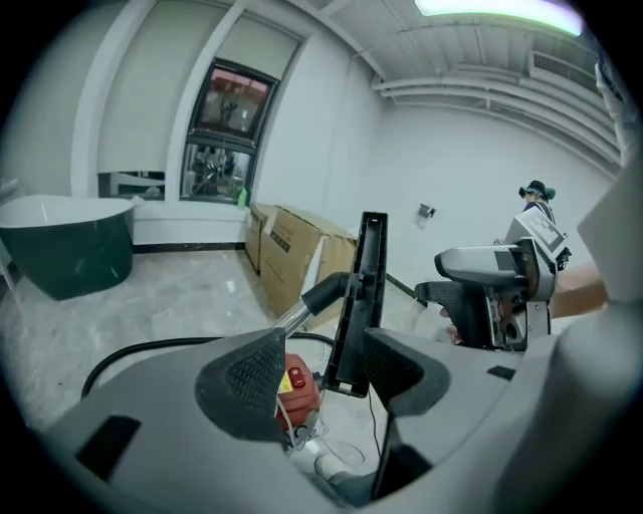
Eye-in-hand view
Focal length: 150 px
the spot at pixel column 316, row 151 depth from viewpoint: 1.53 m.
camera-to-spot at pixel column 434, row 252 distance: 1.62 m.
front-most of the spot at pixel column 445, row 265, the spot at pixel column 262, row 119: The spot at pixel column 445, row 265.
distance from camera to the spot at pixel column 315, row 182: 1.73 m.
